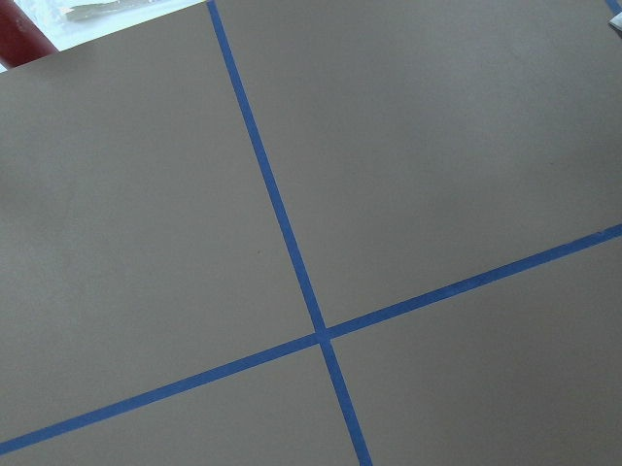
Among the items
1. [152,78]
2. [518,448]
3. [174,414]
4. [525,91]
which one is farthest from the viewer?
[152,78]

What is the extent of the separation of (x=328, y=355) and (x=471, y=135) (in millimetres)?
253

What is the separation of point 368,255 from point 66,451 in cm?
31.8

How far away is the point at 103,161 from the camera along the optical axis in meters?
0.469

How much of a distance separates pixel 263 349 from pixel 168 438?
4.34 inches

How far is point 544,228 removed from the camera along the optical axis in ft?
1.353

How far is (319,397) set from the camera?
38.9 centimetres

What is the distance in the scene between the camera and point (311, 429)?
1.255 ft

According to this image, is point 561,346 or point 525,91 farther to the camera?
point 525,91

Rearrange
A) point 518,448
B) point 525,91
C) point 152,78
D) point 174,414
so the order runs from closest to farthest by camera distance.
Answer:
1. point 518,448
2. point 174,414
3. point 525,91
4. point 152,78

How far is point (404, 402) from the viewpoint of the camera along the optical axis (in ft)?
1.254

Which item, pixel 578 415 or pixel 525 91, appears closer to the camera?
pixel 578 415

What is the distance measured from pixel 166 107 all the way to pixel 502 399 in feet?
1.407

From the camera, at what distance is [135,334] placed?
417 millimetres

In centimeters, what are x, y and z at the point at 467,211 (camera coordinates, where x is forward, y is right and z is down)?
(42.3, 14.6, -2.3)

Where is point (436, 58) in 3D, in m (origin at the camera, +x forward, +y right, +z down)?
(0.470, 0.130, -0.184)

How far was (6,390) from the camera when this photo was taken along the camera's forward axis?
412mm

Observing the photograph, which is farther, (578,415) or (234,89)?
(234,89)

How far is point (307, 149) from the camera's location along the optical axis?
0.454m

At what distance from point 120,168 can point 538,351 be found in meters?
0.432

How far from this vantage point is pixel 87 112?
1.598 ft

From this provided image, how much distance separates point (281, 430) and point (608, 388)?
27.5 centimetres

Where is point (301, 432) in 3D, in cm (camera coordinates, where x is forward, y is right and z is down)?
(38.3, -0.8, 16.7)
